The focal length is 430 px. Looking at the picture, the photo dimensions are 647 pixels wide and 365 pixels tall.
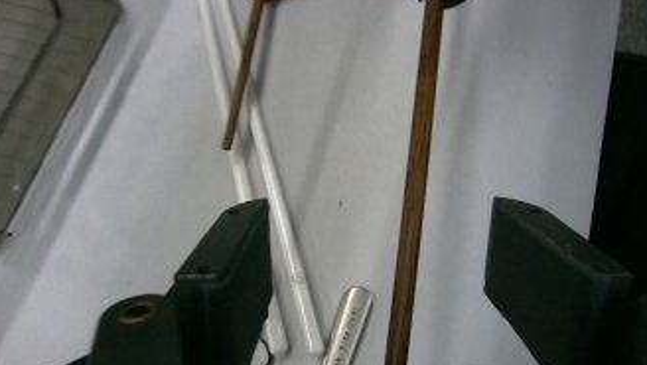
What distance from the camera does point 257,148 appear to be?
21.0cm

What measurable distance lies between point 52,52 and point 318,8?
0.131 meters

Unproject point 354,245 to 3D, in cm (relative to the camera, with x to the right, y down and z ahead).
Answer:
(1.4, 2.9, 19.3)

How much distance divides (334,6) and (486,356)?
0.190 m

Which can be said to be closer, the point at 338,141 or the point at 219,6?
the point at 338,141

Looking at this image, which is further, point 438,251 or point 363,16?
point 363,16

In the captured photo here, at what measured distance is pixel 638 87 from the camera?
26.3cm

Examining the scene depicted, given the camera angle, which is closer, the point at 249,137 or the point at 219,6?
the point at 249,137

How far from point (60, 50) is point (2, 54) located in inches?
1.14

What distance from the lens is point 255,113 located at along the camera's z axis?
0.704 ft

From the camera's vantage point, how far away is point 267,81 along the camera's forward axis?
0.224 metres

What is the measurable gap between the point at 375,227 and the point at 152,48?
0.154 metres

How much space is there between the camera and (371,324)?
181 mm

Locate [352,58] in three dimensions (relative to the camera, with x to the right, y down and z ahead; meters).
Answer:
(0.015, -0.064, 0.225)

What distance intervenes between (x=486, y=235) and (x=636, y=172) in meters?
0.120

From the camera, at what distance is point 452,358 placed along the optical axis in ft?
0.569

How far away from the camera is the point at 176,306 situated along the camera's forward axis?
2.68 inches

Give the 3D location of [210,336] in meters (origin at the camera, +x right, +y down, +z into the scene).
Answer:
(-0.018, 0.025, 0.068)

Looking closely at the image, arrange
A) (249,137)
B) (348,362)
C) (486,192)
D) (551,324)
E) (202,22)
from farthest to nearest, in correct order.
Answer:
(202,22)
(249,137)
(486,192)
(348,362)
(551,324)

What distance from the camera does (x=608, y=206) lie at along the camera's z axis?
230 millimetres

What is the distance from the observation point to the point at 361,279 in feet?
0.616

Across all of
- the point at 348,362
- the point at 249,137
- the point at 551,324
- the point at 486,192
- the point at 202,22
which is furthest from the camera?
the point at 202,22

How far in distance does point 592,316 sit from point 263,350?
14.1 cm
